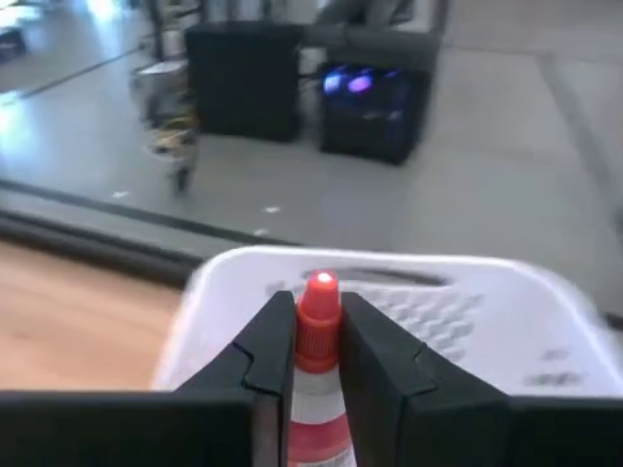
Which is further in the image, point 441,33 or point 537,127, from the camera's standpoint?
point 537,127

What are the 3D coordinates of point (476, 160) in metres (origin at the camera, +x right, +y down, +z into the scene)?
(0.875, -0.389, 2.302)

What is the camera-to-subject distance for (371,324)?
0.277ft

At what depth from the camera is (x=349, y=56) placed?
2.099 meters

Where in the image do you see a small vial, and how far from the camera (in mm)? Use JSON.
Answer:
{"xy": [317, 323], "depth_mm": 97}

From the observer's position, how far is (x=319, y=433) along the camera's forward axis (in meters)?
0.112

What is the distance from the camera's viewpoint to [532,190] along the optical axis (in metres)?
2.082

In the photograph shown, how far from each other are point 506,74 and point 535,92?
401 millimetres

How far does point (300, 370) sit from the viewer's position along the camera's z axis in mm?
101

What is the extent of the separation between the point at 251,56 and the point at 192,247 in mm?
1016

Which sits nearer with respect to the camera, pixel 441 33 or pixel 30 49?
pixel 441 33

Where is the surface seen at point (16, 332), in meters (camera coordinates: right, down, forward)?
(-0.181, 0.061, 0.244)

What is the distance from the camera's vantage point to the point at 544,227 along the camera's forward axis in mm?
1843

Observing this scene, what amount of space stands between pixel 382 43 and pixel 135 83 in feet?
6.012

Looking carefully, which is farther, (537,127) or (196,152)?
(537,127)

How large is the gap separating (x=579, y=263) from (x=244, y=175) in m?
1.467

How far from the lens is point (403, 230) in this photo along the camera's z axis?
1.777 metres

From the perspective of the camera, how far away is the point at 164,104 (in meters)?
2.489
